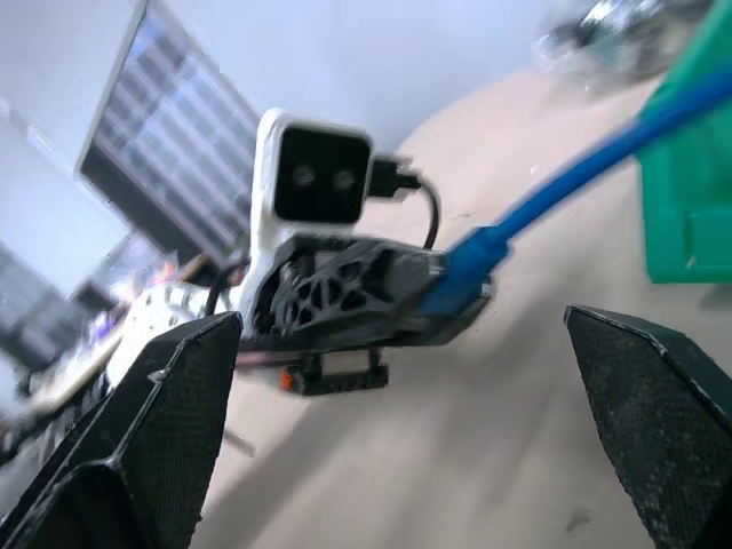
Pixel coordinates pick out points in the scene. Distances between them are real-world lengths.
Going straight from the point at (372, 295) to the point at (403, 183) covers 10 centimeters.
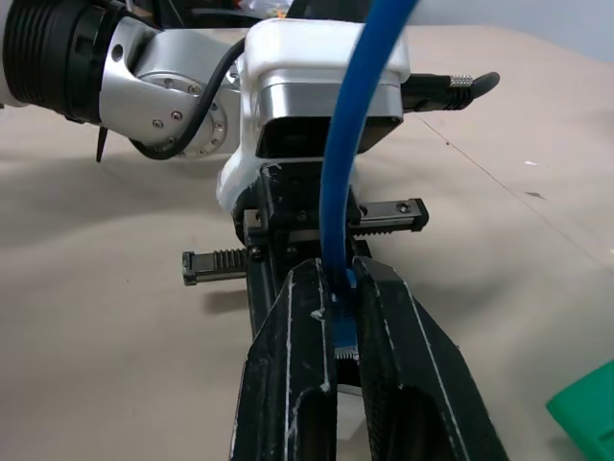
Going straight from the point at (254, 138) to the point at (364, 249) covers 7 centimeters.
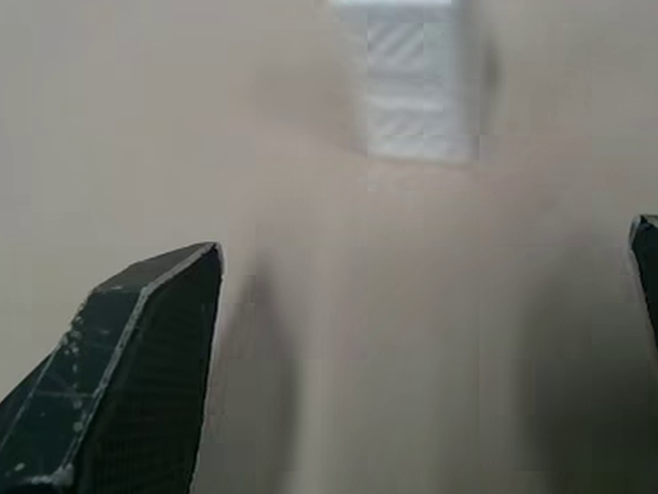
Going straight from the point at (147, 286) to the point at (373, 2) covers 6 centimeters.
